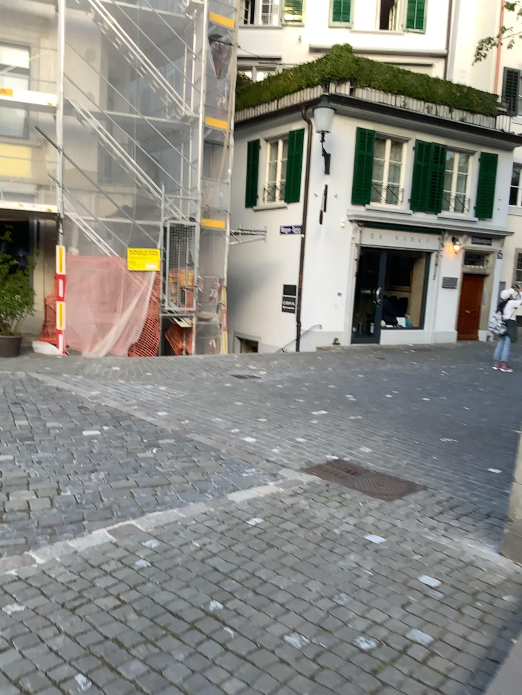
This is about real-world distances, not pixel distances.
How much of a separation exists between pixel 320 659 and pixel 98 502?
6.90ft

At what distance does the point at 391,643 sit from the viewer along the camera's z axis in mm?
2508

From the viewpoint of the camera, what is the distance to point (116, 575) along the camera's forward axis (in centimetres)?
301

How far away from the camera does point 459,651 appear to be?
2.47 m

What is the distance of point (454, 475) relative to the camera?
4777 mm

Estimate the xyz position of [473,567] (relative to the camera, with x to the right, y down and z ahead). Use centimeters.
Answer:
(120, 128, 328)

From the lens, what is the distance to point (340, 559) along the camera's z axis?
3316 mm

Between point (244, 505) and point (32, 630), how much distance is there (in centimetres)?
183

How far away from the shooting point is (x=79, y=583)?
290cm

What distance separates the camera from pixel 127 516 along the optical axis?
149 inches

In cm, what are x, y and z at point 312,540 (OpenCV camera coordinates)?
(32, 123, 356)

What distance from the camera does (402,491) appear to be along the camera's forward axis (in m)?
4.43

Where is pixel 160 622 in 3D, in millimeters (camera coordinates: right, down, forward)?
(-447, 1266, 2609)

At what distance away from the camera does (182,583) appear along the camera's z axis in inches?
117
